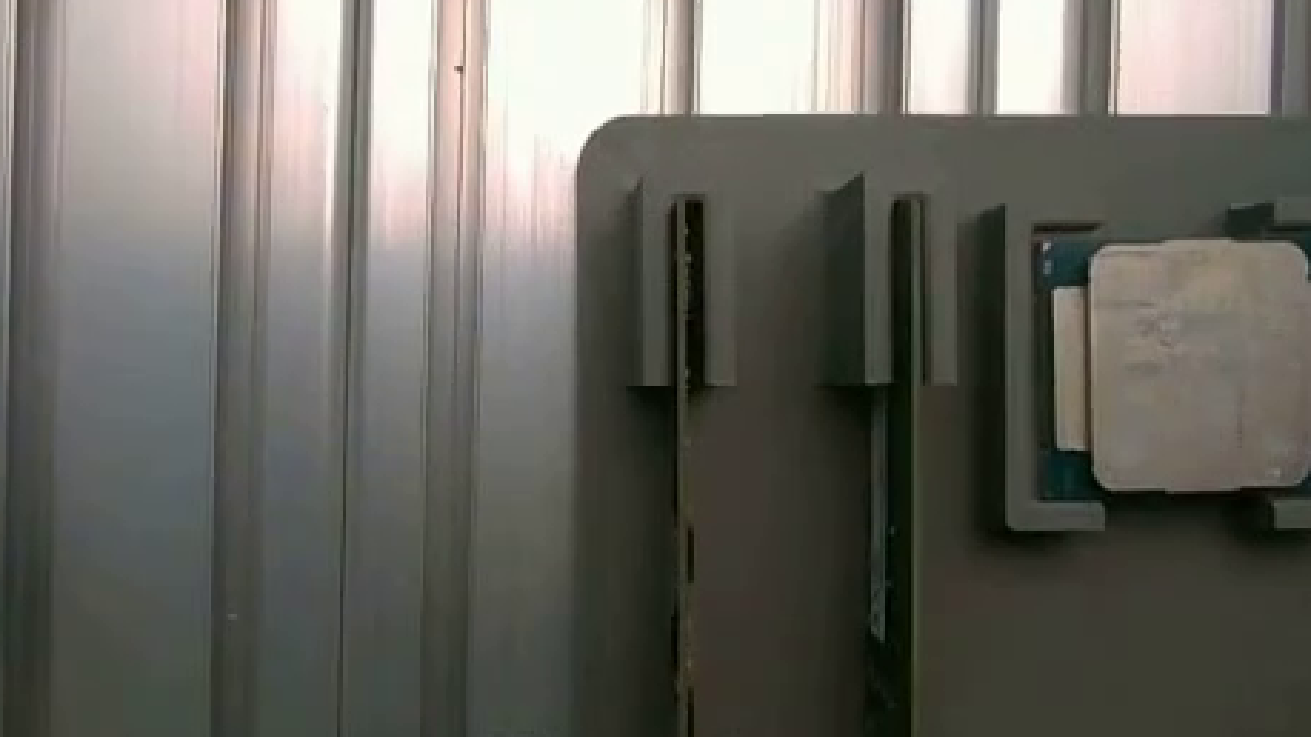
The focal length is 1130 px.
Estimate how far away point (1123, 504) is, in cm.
20.4
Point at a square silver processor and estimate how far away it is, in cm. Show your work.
Location: (1209, 329)
Endpoints: (1209, 241), (1209, 492)
Apparent span = 492 − 241 = 251 px
Real span ≈ 4.3 cm
Distance = focal length × real span / apparent span = 1130 × 4.3 / 251 = 19.4 cm
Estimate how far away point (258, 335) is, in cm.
21.3
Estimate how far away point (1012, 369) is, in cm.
19.4
